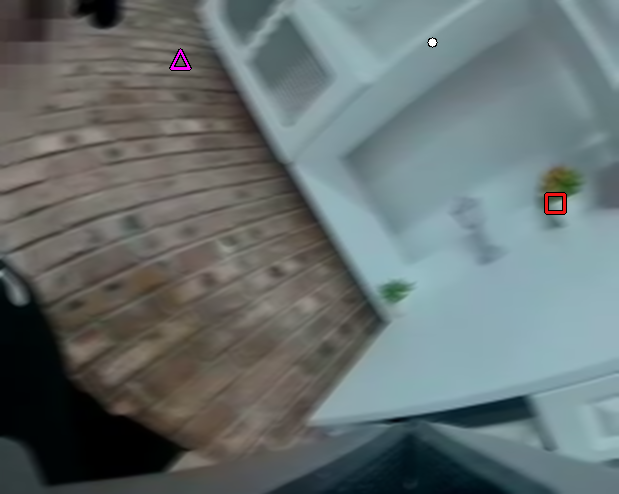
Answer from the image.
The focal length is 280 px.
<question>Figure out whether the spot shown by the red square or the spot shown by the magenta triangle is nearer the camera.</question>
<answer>spot shown by the red square</answer>
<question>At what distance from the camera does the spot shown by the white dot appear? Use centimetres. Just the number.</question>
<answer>50.6</answer>
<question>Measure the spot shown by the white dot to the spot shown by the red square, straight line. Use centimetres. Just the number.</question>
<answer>46.8</answer>
